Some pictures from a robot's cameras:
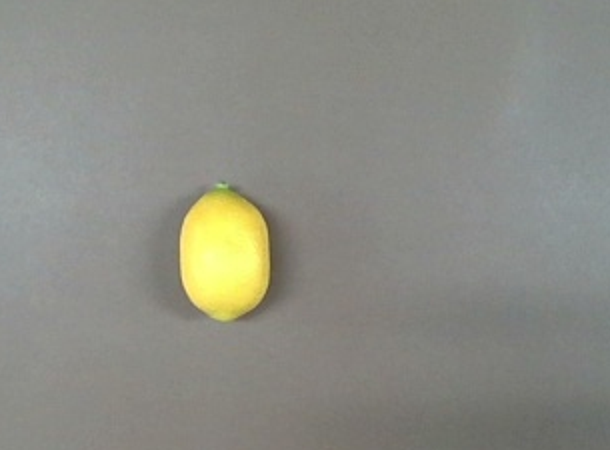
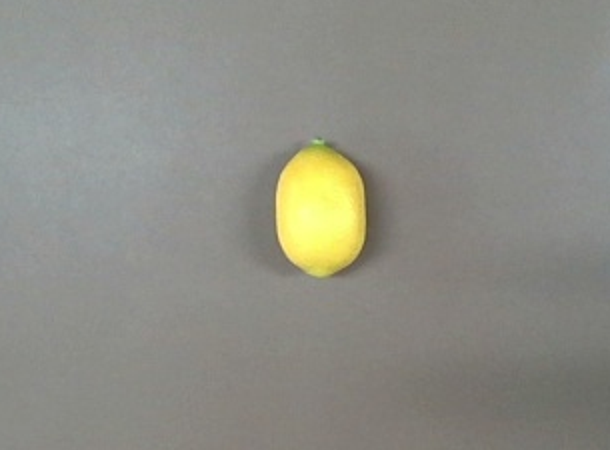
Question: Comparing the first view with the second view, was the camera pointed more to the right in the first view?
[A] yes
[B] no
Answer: A

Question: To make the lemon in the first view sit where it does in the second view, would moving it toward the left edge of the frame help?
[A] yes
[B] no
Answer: B

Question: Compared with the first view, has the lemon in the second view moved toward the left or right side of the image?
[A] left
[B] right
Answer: B

